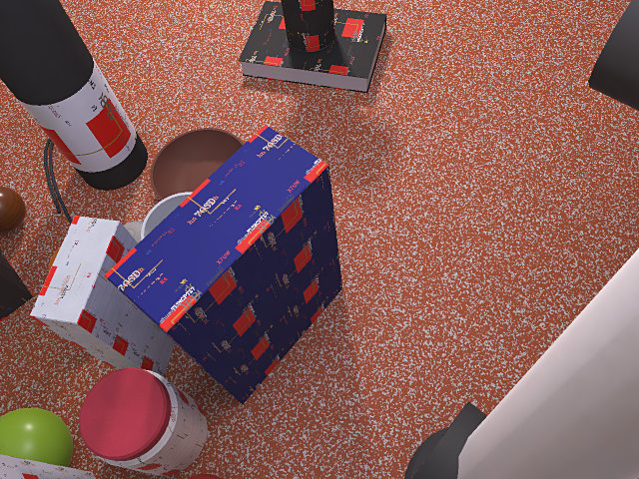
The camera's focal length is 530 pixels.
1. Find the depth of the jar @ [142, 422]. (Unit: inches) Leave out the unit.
16.4
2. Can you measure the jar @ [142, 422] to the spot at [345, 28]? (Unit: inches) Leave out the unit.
22.3
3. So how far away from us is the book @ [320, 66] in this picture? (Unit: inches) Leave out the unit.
27.8
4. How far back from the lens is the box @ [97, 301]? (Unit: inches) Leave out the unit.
16.2
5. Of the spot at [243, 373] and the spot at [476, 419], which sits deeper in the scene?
spot at [243, 373]
